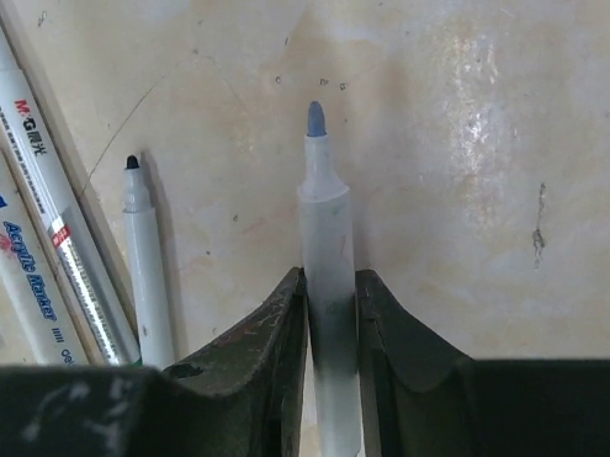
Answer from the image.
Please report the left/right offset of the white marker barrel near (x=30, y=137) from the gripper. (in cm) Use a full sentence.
Seen from the wrist camera, the white marker barrel near (x=30, y=137) is offset from the fingertips by 8.4 cm to the left.
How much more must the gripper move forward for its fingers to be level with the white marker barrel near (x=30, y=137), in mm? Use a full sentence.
Along where the gripper points, the separation between its tips and the white marker barrel near (x=30, y=137) is 23 mm.
